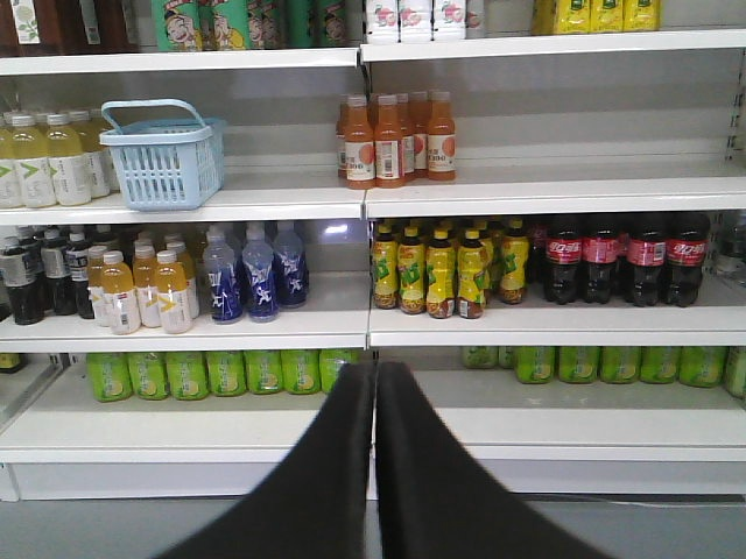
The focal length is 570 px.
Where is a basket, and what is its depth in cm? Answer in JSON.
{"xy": [169, 168], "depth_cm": 112.1}
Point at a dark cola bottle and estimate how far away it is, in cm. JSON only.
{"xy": [563, 233], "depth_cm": 132.1}
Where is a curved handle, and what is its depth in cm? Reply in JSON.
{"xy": [138, 104], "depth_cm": 109.2}
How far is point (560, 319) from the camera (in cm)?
129.6
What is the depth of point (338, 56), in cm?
106.5
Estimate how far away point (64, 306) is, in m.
1.408
